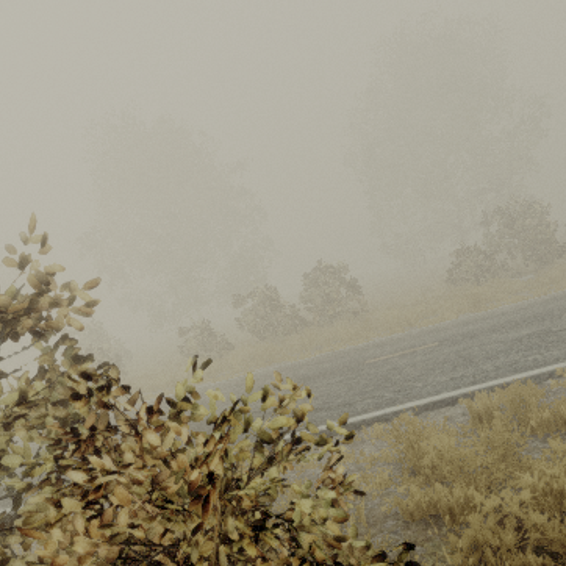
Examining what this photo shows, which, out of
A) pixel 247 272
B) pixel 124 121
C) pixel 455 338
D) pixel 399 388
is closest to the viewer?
pixel 399 388

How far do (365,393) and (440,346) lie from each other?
3.05 m

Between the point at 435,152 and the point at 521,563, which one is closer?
the point at 521,563

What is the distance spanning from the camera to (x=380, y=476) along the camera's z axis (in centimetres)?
593

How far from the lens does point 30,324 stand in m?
3.35

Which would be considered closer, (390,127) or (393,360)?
(393,360)

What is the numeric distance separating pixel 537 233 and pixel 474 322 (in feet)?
43.3

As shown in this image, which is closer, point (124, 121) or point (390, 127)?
point (124, 121)

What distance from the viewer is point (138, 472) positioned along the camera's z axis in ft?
6.11

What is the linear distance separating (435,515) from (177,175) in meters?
34.3

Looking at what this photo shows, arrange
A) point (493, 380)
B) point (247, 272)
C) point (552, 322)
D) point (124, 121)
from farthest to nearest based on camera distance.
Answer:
1. point (247, 272)
2. point (124, 121)
3. point (552, 322)
4. point (493, 380)

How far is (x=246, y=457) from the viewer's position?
92.1 inches

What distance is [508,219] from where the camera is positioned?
23.9 m

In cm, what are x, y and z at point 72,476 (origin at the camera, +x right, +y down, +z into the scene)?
(-80, 73, 182)

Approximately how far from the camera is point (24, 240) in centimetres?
394

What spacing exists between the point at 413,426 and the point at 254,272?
3244 centimetres

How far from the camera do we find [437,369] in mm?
9729

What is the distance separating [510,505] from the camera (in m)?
4.25

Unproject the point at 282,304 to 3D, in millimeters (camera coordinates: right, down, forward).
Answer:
(-78, 942, 21443)
